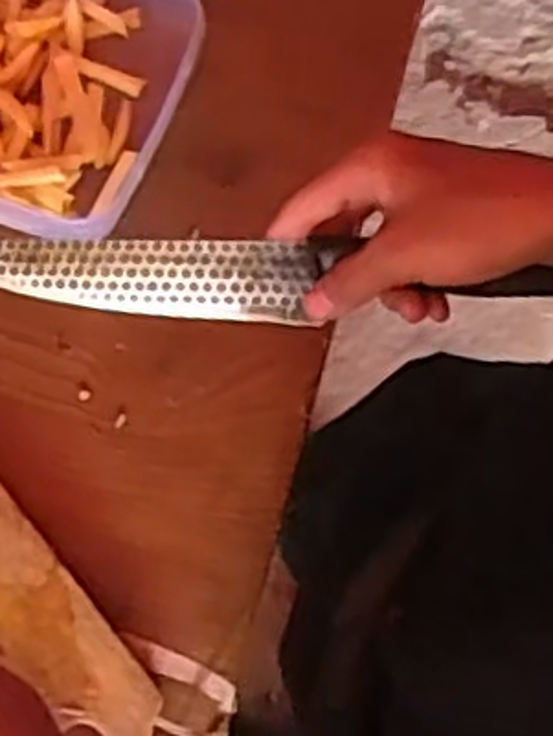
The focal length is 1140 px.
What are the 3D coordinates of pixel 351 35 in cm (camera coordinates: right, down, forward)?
(5.3, -22.8, 76.5)

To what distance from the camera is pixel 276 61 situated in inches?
29.50

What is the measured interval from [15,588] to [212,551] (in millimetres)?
111

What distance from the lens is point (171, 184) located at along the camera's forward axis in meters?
0.726

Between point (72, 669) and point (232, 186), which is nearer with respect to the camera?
point (72, 669)

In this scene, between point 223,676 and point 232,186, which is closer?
point 223,676

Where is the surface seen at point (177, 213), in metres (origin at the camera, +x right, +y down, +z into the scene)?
(-0.063, -0.099, 0.722)

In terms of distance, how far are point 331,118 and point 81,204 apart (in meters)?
0.179

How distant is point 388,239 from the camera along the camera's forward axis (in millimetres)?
454

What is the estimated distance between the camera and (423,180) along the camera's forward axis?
446 millimetres

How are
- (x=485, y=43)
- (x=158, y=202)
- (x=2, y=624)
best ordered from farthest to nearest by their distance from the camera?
(x=485, y=43)
(x=158, y=202)
(x=2, y=624)

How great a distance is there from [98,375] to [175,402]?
0.049 meters

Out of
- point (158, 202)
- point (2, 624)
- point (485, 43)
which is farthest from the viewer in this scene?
point (485, 43)

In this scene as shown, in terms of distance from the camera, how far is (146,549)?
25.79 inches

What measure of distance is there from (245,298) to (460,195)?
12.4cm

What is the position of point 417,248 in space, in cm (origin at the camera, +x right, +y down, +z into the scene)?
(5.5, -4.7, 44.8)

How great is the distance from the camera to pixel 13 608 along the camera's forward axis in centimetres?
62.3

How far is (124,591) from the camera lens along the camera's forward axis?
650 millimetres

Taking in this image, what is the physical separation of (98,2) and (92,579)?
1.242ft

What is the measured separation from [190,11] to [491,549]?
47.0 cm

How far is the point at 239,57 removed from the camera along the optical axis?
2.439ft

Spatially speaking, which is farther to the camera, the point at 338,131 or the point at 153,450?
the point at 338,131

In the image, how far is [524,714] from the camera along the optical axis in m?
0.325
